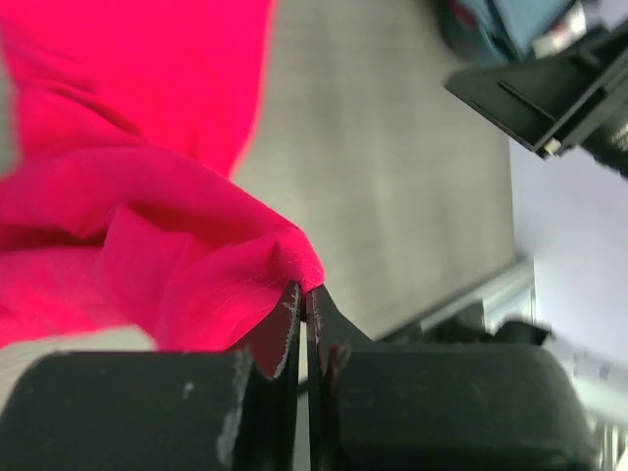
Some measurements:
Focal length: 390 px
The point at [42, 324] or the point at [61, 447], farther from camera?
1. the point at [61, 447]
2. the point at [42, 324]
2.
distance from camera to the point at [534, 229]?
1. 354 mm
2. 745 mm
2.
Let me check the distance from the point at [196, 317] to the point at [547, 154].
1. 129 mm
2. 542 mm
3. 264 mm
3.
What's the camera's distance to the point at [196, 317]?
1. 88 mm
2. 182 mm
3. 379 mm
2.
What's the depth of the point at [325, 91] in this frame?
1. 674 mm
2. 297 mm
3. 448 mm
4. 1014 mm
3.
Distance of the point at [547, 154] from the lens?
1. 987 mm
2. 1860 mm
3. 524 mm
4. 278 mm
4.
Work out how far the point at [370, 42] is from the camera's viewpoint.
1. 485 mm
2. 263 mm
1.
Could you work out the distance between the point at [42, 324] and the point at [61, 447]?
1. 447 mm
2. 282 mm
2.
